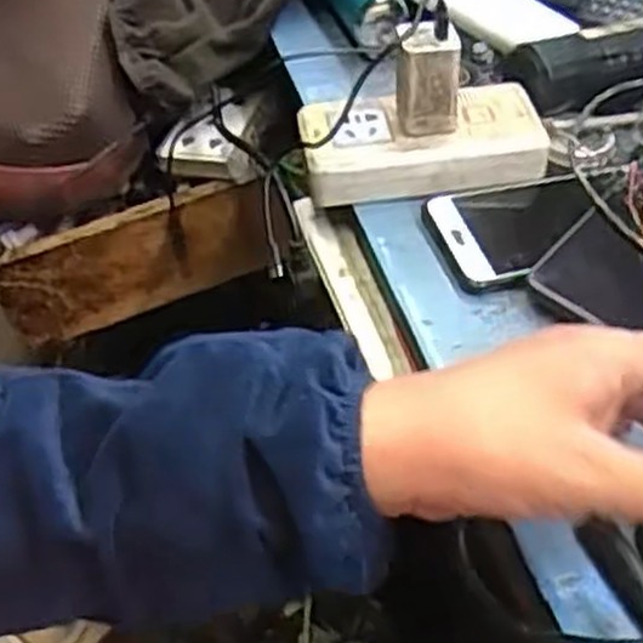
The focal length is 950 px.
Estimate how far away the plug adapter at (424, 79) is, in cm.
56.3
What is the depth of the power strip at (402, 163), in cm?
59.3
